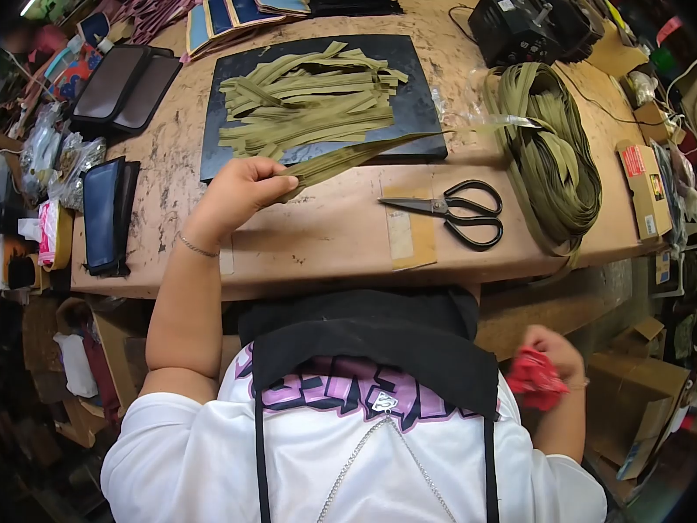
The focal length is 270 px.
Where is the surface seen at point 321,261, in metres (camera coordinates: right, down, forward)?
(-0.040, 0.000, 0.399)

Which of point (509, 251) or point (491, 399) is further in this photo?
point (509, 251)

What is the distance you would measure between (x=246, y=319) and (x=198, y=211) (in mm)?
287

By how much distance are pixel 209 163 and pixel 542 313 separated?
0.893 m

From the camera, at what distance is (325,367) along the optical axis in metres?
0.225

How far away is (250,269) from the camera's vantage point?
0.399m

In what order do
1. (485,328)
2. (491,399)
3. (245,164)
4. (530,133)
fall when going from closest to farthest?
(491,399)
(245,164)
(530,133)
(485,328)

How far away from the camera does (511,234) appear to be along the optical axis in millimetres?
400

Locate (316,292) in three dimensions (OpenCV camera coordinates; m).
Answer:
(-0.050, 0.048, 0.420)

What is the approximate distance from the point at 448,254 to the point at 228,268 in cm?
34.8

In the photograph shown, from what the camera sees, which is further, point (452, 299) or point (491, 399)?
point (452, 299)

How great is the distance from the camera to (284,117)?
0.374 meters

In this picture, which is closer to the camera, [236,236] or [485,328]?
[236,236]

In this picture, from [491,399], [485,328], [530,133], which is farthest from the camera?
[485,328]

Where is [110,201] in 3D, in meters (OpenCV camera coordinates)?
(-0.467, -0.116, 0.362)

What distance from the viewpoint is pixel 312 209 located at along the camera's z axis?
40.3 centimetres

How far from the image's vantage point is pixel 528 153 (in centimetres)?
34.7

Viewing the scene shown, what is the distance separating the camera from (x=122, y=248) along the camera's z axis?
1.243ft

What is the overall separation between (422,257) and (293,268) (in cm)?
19.5

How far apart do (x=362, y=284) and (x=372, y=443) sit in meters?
0.262

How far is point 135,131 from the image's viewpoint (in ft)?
1.316

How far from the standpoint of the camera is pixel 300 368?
0.735ft

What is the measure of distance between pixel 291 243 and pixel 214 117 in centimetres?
27.8
